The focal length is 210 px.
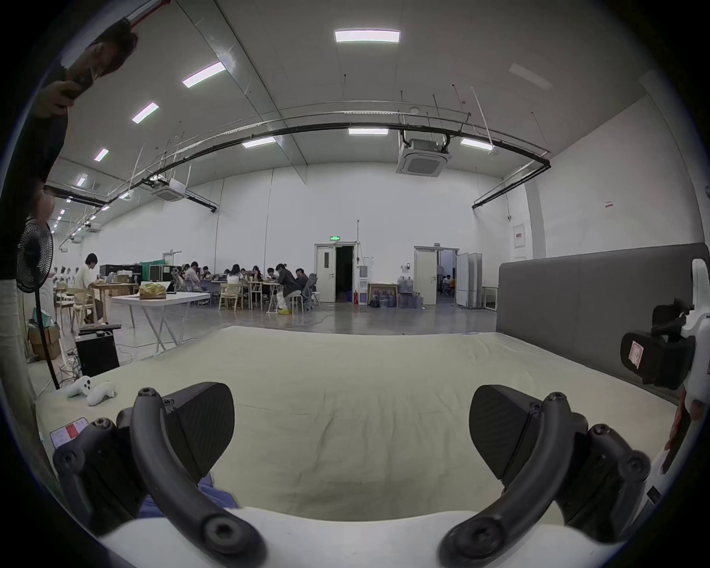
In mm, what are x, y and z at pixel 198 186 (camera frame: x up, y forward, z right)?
(4606, 7322, -7317)

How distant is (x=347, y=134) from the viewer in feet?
18.09

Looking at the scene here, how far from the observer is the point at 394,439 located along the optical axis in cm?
38.9

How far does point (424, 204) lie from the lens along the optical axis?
7223mm

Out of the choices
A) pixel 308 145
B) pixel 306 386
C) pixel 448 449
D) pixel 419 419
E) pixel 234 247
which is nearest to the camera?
pixel 448 449

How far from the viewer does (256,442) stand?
346 mm

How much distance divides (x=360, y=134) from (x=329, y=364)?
6.87 metres

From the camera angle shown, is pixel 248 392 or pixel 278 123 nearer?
pixel 248 392

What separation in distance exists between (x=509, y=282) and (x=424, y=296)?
248.30 inches

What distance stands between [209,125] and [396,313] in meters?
7.67

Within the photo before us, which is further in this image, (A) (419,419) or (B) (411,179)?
(B) (411,179)

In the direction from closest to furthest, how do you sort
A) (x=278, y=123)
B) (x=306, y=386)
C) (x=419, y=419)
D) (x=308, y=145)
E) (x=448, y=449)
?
(x=448, y=449) → (x=419, y=419) → (x=306, y=386) → (x=278, y=123) → (x=308, y=145)

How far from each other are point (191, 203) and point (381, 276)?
30.048ft

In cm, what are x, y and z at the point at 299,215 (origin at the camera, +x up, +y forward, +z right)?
(259.9, 734.7, -206.6)

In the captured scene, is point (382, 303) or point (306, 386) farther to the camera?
point (382, 303)

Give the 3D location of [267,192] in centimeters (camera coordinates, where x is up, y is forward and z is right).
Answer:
(365.5, 732.1, -346.6)

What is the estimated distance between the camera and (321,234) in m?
7.37

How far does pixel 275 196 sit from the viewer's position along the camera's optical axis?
24.036ft

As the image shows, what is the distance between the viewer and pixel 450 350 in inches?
39.45

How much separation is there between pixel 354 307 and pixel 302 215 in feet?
12.79

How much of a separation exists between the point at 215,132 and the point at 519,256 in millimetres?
11275

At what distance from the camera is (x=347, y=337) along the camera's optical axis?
128.6 centimetres

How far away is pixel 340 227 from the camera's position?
7.35m
